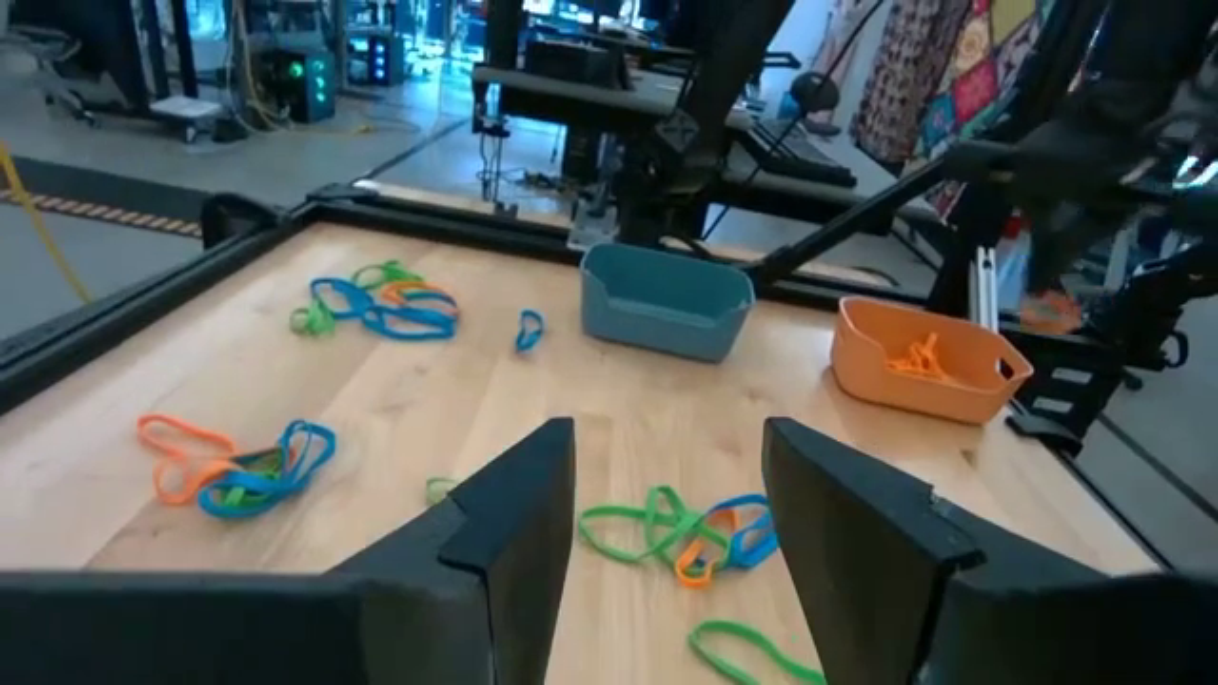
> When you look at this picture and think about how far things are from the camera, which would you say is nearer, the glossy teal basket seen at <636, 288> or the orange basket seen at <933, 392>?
Should be the orange basket.
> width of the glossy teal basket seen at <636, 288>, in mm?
Close to 141 mm.
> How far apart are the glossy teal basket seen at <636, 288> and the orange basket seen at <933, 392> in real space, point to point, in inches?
That's roughly 11 in.
